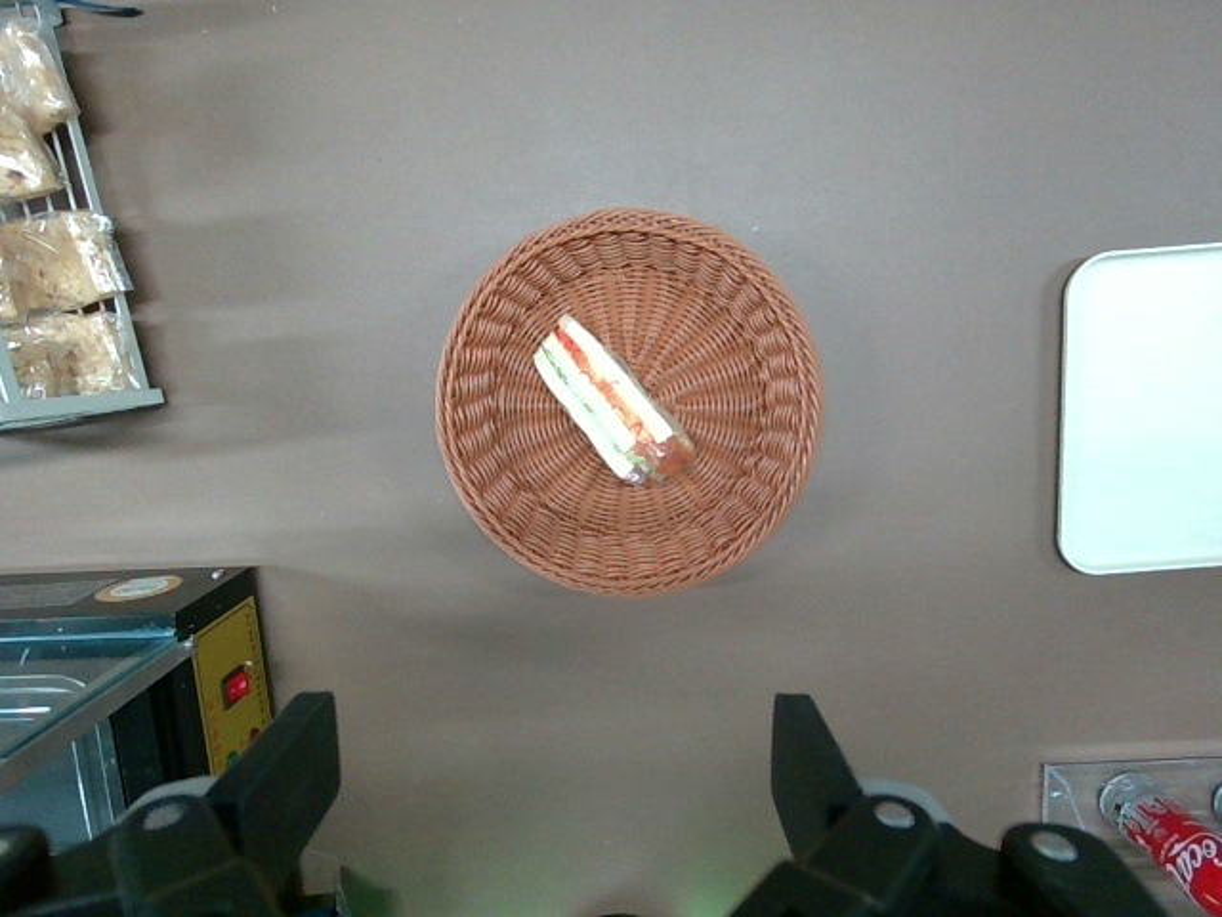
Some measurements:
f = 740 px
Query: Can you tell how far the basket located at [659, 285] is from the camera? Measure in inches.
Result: ~23.3 inches
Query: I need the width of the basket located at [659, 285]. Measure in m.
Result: ~0.291 meters
